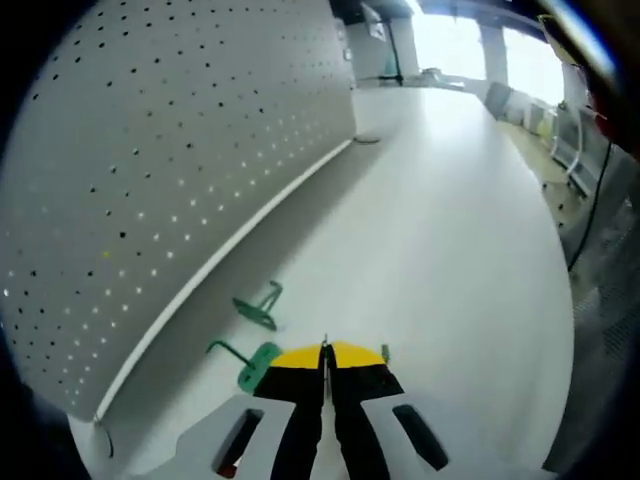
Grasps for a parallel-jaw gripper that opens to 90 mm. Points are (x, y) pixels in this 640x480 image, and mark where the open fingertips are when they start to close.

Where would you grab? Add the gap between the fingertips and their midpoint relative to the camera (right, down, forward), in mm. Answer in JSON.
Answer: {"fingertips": [[247, 331], [264, 302]], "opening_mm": 29, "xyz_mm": [-55, 59, 161]}

